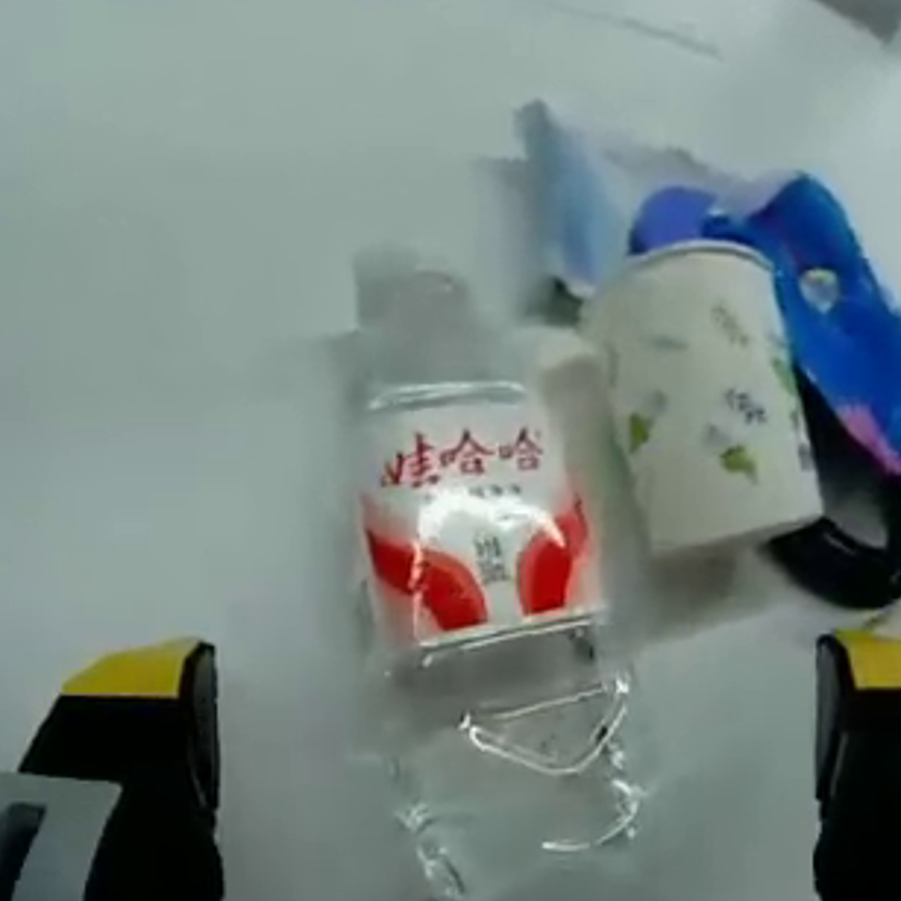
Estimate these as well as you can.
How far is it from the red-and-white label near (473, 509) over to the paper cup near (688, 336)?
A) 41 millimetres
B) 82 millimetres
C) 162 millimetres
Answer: B
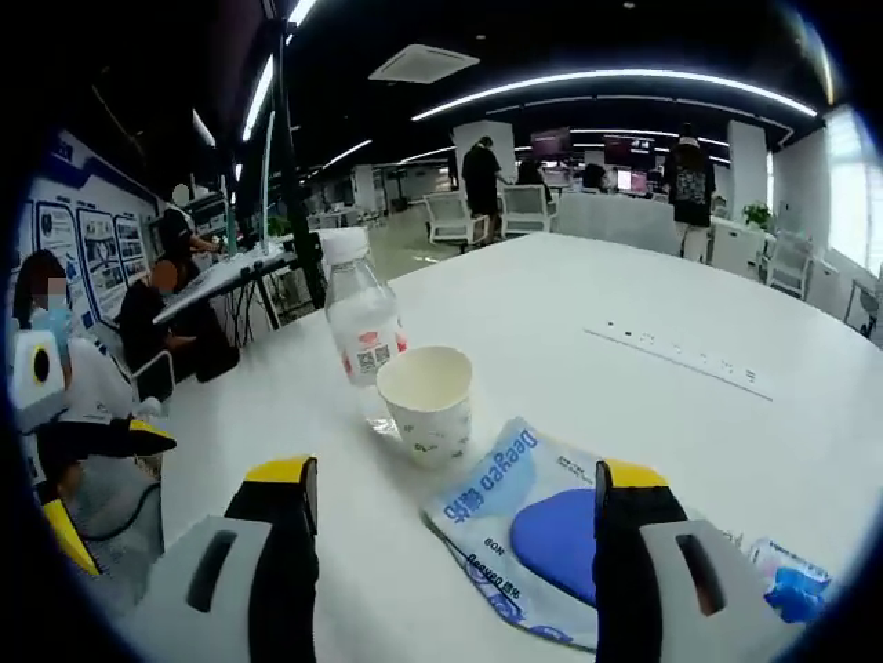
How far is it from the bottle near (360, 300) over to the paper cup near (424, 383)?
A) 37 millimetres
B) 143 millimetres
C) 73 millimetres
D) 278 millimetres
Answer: C
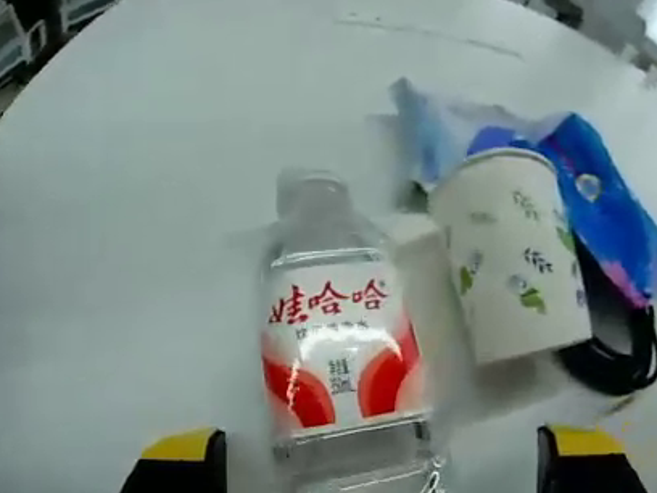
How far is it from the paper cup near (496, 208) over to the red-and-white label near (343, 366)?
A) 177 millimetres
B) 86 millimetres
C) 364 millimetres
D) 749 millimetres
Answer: B
